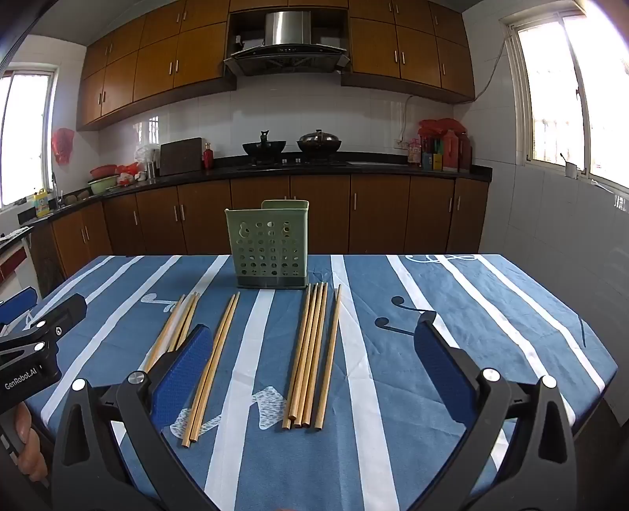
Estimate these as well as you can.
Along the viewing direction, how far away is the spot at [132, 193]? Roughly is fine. Roughly 4 ft.
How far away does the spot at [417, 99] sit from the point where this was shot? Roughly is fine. It's roughly 6 ft from the lens.
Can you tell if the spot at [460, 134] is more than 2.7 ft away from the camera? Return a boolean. True
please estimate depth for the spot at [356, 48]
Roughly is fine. 4 ft.
